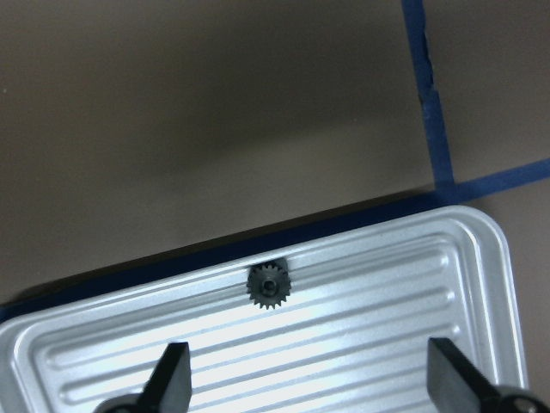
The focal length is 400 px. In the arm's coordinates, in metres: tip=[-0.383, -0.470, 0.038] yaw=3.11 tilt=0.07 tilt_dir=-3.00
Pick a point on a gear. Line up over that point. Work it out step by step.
Gear: pixel (268, 284)
Going straight down, the gripper lands at: (294, 311)
Offset right in the image ≈ -0.014 m
Offset up in the image ≈ 0.018 m
Image right, in the arm's axes = (cos(yaw), sin(yaw)) = (cos(3.11), sin(3.11)) = (-1.000, 0.032)
Image up, in the arm's axes = (-sin(yaw), cos(yaw)) = (-0.032, -1.000)
Move = offset right × image right + offset up × image up = -0.014 × (-1.000, 0.032) + 0.018 × (-0.032, -1.000) = (0.013, -0.018) m
Target = tip + move = (-0.383, -0.470) + (0.013, -0.018) = (-0.370, -0.488) m
Distance to move = √(0.013² + (-0.018)²) = 0.022 m
Lined up to begin with (within 0.02 m)? 0.022 ≥ 0.02, so no
